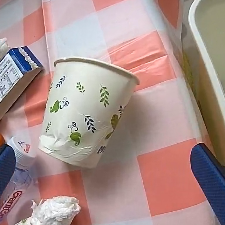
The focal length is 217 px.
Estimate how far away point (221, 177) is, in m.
0.08
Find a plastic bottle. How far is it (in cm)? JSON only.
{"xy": [12, 194], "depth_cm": 17.8}
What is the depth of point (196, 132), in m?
0.17
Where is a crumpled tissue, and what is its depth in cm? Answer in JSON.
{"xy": [46, 222], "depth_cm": 15.6}
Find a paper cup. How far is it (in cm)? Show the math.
Position in the image: (87, 113)
Edges: (58, 159), (101, 61)
Span in pixels = sqrt((101 - 58)^2 + (159 - 61)^2) = 107 px
True span: about 8.0 cm
Depth = focal length * true span / span in pixels = 217 * 8.0 / 107 = 16.2 cm
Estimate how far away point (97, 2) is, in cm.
25.5
